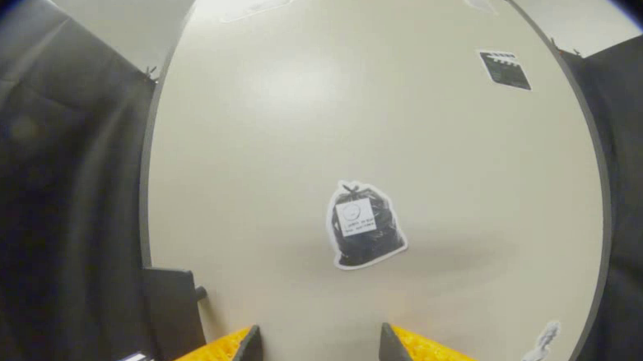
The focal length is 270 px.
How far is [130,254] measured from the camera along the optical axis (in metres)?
0.54

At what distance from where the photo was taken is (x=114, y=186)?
0.58 metres

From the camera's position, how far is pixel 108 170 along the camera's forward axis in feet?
1.88

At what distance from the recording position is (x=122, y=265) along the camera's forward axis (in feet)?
1.72

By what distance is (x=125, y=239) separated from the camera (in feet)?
1.80

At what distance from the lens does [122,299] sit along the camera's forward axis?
1.555 ft

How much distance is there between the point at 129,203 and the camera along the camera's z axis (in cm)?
56.7
